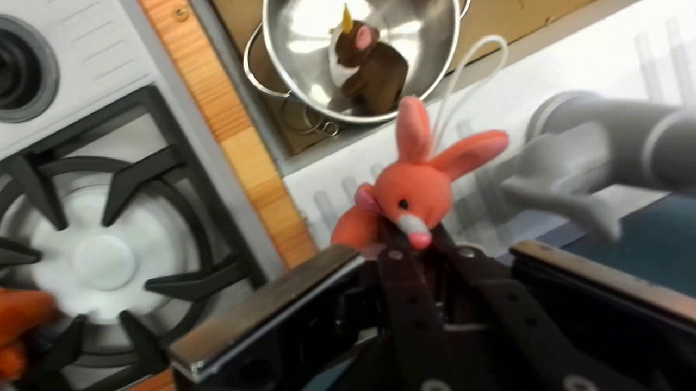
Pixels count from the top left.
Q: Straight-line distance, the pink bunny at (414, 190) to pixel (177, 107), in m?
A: about 0.129 m
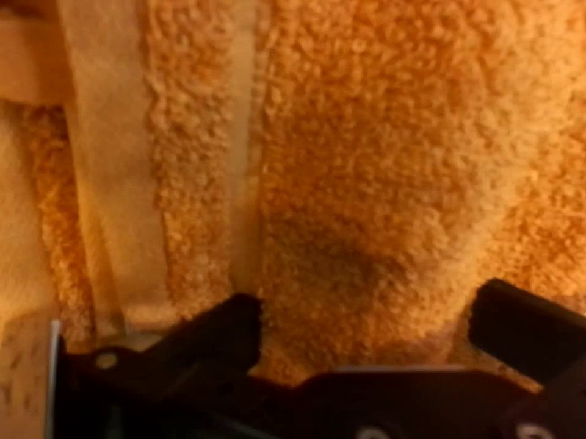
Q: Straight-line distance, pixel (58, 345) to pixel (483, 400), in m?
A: about 0.088 m
